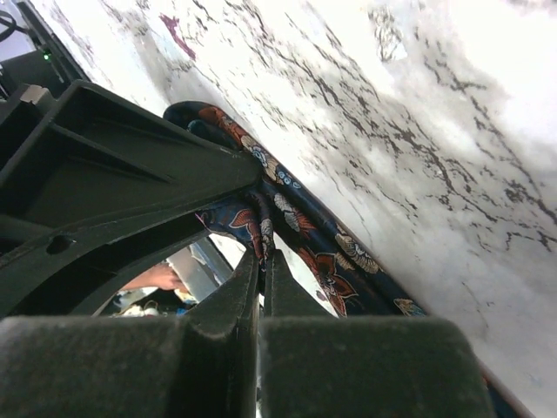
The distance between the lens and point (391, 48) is 7 cm.
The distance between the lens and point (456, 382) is 3 cm.
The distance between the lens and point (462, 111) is 7 cm.
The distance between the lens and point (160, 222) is 14 cm.
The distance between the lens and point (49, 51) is 43 cm.
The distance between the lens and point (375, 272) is 12 cm.
